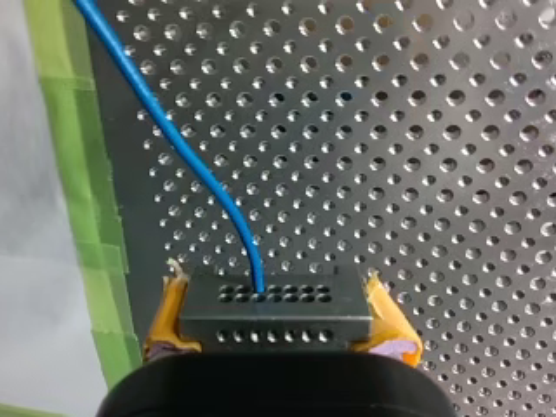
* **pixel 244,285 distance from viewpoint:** 12.3 centimetres
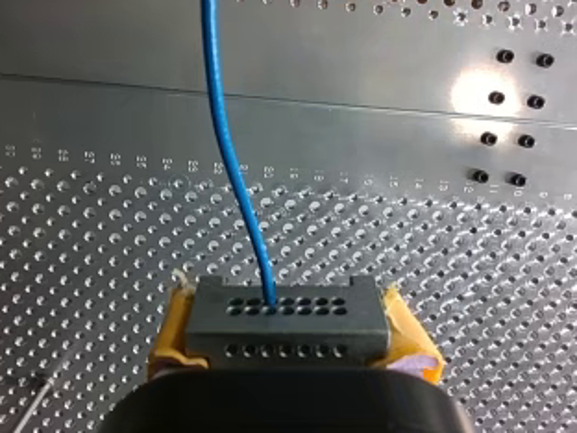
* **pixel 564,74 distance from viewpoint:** 42.4 centimetres
